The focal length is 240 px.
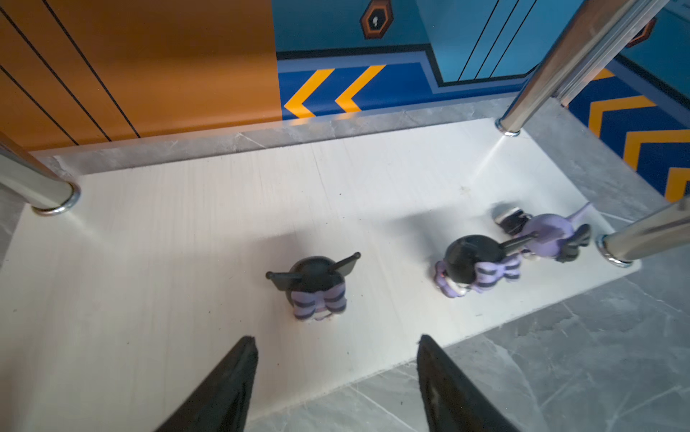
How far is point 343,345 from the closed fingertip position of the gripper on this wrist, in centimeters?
7.7

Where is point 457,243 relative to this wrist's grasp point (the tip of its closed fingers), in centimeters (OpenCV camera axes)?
(8.0, -3.1, 6.4)

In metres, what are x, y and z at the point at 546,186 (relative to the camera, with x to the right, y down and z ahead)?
(0.224, -0.024, 0.257)

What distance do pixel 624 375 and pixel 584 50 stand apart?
11.41 inches

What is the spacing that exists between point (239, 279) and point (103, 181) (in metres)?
0.15

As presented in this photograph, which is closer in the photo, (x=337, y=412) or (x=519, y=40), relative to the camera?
(x=337, y=412)

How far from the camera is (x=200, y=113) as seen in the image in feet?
1.13

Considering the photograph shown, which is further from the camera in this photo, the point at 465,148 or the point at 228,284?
the point at 465,148

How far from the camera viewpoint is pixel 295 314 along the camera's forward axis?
132mm

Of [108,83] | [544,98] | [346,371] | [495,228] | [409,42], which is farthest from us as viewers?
[409,42]

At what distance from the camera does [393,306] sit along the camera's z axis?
0.18 m

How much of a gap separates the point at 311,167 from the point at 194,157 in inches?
6.96

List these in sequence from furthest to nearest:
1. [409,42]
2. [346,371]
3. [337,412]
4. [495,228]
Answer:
1. [409,42]
2. [495,228]
3. [337,412]
4. [346,371]

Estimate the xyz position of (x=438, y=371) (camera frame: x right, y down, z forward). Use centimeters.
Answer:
(3.2, 4.7, 7.5)

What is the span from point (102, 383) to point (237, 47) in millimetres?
319

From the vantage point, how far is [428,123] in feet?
1.29

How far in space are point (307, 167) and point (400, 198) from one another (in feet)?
0.31

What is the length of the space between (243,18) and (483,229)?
0.33m

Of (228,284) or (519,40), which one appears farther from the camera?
(519,40)

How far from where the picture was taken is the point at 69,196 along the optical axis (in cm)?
19.2

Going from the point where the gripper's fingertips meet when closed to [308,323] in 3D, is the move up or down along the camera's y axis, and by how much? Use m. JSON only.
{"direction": "down", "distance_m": 0.022}

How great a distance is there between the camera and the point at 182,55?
0.28m

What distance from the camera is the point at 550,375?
22.7 cm

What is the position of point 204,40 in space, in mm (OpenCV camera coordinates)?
(-152, -184, 279)

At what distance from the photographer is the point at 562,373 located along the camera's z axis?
0.754 feet

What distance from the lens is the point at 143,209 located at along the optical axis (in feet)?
0.65

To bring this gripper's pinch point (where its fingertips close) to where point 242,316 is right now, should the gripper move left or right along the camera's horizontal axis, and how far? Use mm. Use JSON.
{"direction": "left", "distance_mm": 64}
